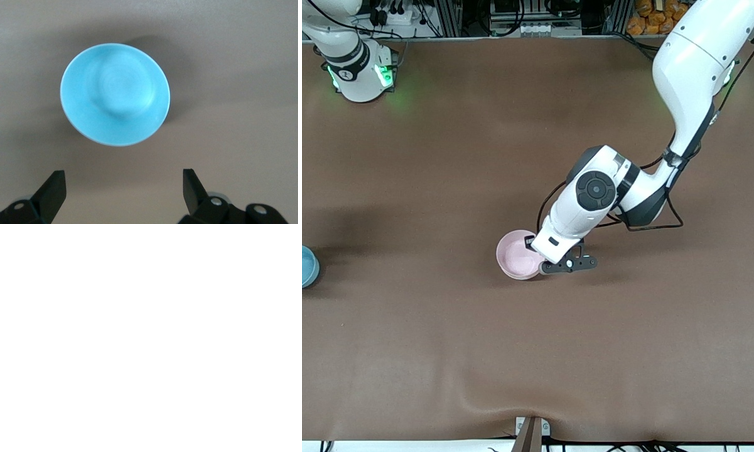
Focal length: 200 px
How far the fingers are from the bowl located at (115, 93)? About 0.122 m from the bowl located at (115, 93).
